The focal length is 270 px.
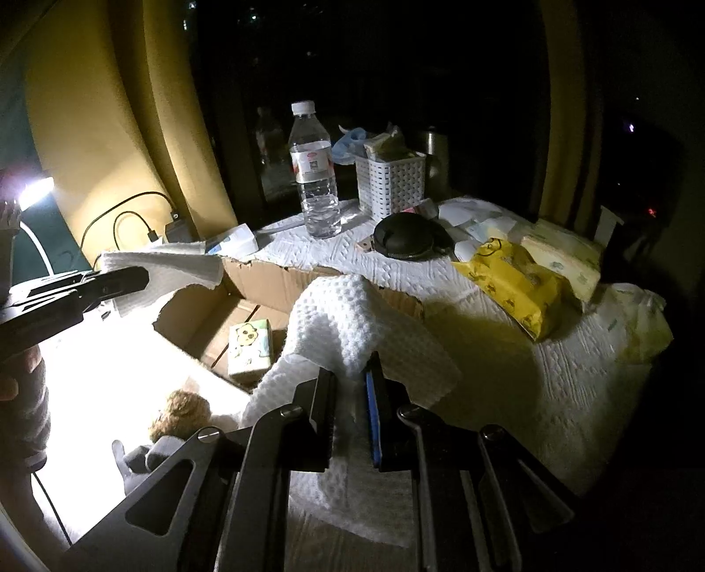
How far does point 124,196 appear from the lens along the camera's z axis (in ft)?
0.98

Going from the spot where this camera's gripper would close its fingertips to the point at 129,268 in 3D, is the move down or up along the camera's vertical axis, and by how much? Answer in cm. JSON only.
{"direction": "up", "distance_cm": 5.0}

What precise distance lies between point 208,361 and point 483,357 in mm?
304

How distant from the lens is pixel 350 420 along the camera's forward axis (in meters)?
0.09

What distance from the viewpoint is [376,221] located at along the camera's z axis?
47.7 cm

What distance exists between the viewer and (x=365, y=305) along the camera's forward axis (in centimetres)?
11.9

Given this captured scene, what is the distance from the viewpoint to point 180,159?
1.030 feet

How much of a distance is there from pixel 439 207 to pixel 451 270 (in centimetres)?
15.2

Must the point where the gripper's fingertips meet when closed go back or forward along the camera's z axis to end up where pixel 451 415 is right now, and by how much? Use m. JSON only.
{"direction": "forward", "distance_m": 0.085}

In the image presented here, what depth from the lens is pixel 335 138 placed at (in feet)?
1.53

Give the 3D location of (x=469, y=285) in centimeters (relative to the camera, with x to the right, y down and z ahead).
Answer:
(16.0, -0.2, 33.5)

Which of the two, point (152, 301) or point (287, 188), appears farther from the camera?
point (287, 188)

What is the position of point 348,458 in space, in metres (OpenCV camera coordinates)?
(0.000, 0.063, 0.085)

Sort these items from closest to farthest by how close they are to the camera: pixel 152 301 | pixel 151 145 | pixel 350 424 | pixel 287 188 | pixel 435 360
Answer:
pixel 350 424
pixel 435 360
pixel 152 301
pixel 151 145
pixel 287 188

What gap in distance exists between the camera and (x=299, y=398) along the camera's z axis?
0.09 m

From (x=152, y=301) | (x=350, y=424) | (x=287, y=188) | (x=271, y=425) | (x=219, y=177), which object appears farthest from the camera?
(x=287, y=188)

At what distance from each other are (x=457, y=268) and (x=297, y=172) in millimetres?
263

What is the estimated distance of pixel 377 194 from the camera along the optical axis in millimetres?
438

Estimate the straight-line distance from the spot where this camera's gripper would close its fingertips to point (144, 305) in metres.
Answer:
0.17

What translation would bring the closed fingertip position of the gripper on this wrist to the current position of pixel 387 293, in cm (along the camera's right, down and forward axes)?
(3.4, -3.1, 11.4)

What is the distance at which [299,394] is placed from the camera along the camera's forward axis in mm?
92

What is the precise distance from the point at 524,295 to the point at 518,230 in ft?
0.48

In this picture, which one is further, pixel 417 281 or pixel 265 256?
pixel 265 256

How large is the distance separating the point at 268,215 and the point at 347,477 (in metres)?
0.52

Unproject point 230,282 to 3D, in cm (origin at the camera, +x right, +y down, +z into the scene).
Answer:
(-15.6, -0.6, 33.4)

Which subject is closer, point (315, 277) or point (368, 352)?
point (368, 352)

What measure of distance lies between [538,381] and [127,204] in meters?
0.61
